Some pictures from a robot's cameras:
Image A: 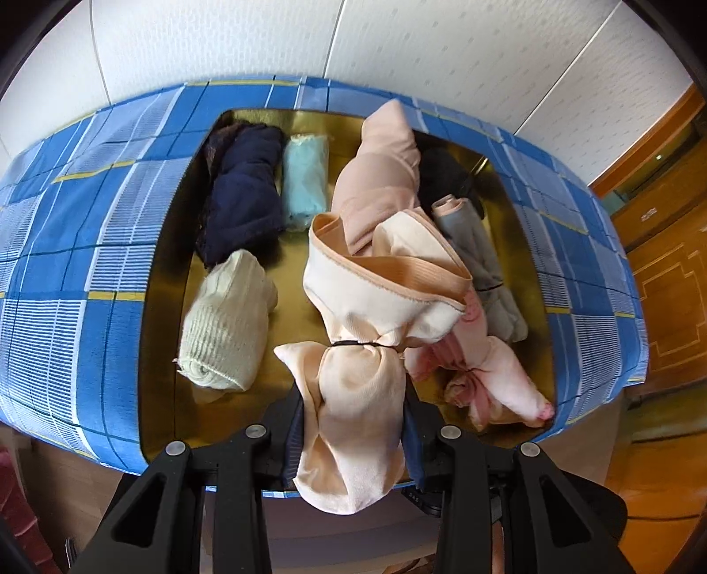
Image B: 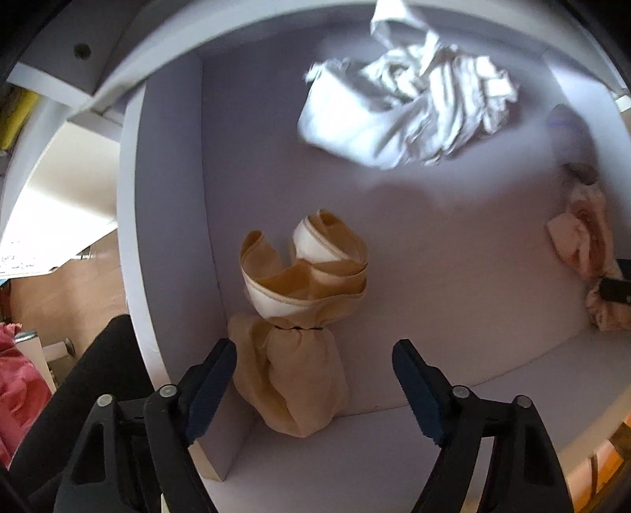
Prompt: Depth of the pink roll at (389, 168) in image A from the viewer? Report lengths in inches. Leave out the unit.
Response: 8.0

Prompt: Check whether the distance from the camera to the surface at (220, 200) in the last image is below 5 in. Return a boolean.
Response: false

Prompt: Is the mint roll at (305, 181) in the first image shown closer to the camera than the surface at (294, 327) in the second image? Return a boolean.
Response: false

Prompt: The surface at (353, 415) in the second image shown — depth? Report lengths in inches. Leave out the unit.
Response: 7.1

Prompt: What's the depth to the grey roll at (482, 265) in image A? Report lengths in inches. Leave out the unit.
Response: 8.8

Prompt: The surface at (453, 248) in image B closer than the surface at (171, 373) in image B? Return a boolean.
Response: false

